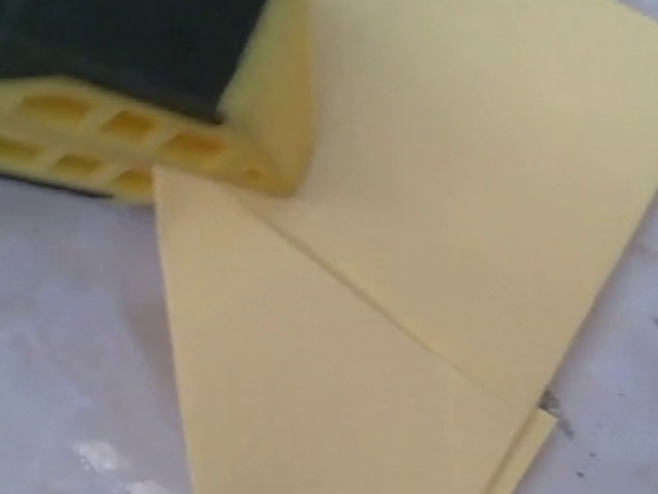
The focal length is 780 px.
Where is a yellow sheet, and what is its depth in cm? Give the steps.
Position in the image: (376, 323)
Edges: (161, 235), (529, 463)
Span in pixels = √((529 - 161)² + (463 - 235)²) = 433 px
Physical span ≈ 8.6 cm
Depth = focal length · physical span / span in pixels = 780 · 8.6 / 433 = 15.5 cm
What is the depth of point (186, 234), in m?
0.154
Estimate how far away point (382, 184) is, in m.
0.177
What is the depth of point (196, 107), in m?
0.118
